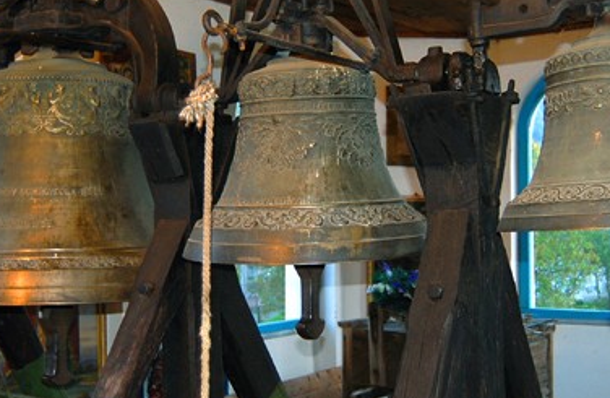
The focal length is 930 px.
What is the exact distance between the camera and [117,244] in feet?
6.54

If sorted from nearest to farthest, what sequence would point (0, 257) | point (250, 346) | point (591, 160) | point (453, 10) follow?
point (591, 160), point (0, 257), point (250, 346), point (453, 10)

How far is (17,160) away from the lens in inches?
79.5

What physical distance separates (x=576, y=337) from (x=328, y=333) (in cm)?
144

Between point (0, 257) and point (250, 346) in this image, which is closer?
point (0, 257)

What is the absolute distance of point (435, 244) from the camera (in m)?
1.61

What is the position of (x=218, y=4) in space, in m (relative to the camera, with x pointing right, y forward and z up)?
(-0.41, 4.33, 0.91)

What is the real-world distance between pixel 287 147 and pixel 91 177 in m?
0.57

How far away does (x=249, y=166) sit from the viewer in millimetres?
1711

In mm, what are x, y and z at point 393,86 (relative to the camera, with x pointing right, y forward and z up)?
(157, 1646, 199)

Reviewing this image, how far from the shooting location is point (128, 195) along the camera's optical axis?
2098 mm

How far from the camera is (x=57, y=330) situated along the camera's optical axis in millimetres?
2058

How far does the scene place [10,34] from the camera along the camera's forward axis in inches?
86.0

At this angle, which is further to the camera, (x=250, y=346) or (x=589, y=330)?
(x=589, y=330)

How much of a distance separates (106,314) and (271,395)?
1507 millimetres

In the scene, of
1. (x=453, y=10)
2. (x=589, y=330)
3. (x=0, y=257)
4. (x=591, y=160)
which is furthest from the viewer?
(x=589, y=330)

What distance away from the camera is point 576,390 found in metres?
5.40

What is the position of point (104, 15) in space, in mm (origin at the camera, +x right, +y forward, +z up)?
(-452, 2087, 413)

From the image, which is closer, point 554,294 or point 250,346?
point 250,346

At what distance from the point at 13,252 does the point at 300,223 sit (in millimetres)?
665

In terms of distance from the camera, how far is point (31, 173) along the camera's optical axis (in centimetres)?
201

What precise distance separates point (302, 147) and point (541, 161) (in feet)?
1.43

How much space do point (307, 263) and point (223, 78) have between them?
52cm
